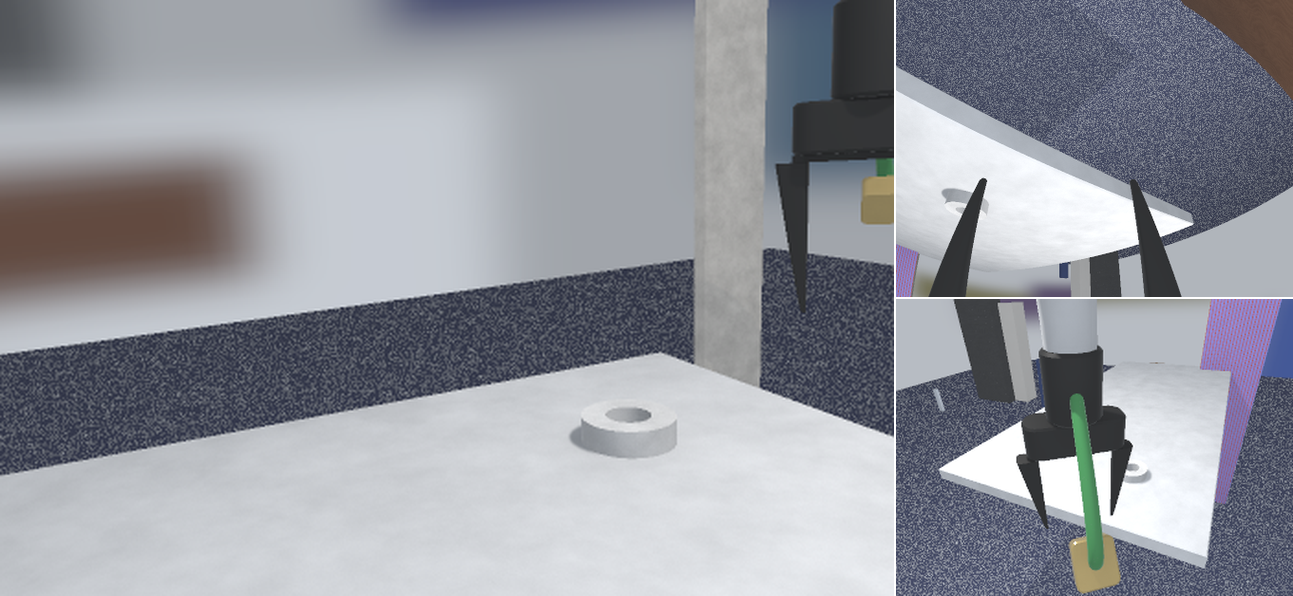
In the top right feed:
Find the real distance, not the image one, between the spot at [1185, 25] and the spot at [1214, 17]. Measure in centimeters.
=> 36.8 centimeters
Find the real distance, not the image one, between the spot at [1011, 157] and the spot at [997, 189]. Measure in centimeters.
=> 7.8 centimeters
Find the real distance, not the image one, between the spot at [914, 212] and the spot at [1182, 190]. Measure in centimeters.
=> 230.6 centimeters
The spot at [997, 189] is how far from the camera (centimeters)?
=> 26.1 centimeters
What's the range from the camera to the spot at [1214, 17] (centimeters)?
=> 54.8 centimeters
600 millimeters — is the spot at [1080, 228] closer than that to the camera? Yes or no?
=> yes
